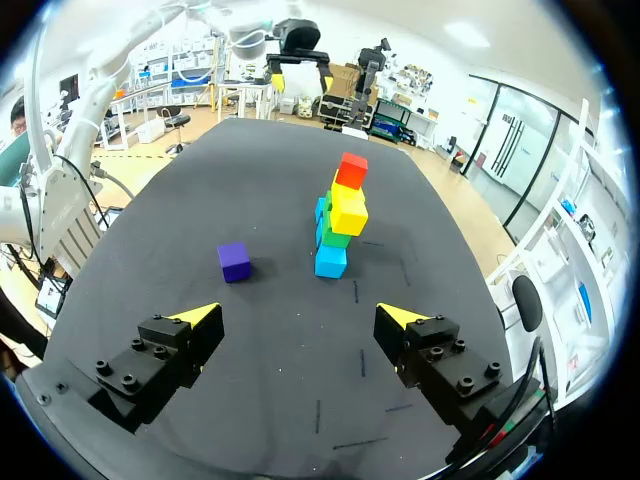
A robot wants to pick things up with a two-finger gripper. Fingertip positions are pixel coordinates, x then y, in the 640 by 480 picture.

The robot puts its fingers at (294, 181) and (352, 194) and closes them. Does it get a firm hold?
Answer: No

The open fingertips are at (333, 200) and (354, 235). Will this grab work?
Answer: No

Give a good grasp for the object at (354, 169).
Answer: [[320, 181], [374, 194]]

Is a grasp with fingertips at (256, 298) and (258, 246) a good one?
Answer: No

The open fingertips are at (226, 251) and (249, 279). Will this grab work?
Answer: Yes

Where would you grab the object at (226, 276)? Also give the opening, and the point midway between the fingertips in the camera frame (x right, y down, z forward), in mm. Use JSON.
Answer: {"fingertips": [[212, 271], [256, 262]], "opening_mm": 53, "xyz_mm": [-81, 38, 229]}

